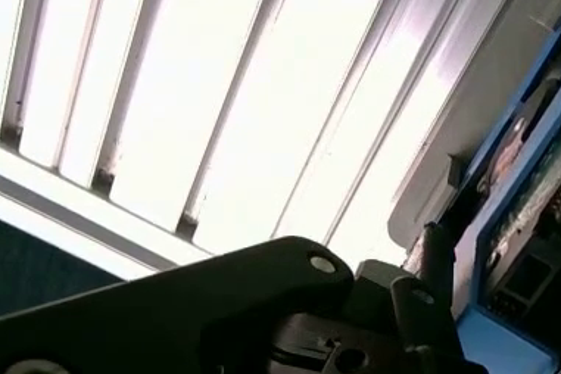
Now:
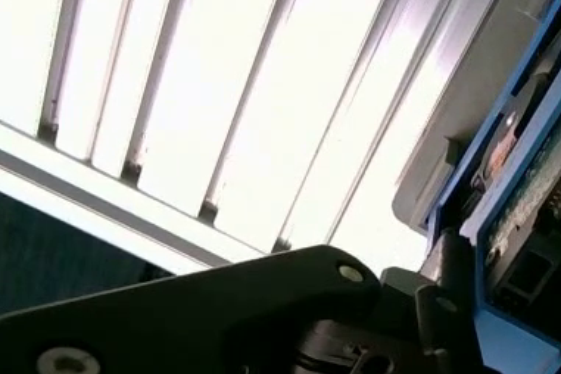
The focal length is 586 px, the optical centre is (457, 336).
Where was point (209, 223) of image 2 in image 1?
[188, 238]
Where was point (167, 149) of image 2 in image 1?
[142, 157]
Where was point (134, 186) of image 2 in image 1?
[106, 197]
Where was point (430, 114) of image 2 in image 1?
[431, 127]
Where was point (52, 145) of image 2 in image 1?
[15, 150]
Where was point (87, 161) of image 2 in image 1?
[54, 169]
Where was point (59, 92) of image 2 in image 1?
[24, 91]
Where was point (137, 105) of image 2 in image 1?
[110, 109]
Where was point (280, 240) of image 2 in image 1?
hidden
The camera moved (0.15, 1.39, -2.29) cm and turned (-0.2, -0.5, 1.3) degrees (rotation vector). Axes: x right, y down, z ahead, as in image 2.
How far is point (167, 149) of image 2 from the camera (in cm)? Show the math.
In image 1: (142, 157)
Lens distortion: small
With the camera's turn undone = (142, 157) rotated by (0.2, 0.5, -1.3) degrees = (144, 163)
Shift in x = 144 − 167 = -23 px
Pixels from centre = 144 − 457 = -313 px
Depth = (focal length × move right − pixels from centre × move ahead) ÷ shift = (586 × 0.15 − (-313) × (-2.29)) ÷ (-23) = (87.9 − 716.77) ÷ (-23) = -628.87 ÷ (-23) = 27.3 cm
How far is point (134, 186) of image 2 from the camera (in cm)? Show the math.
In image 1: (106, 197)
Lens distortion: too large to triangulate
Depth ≈ 29.0 cm
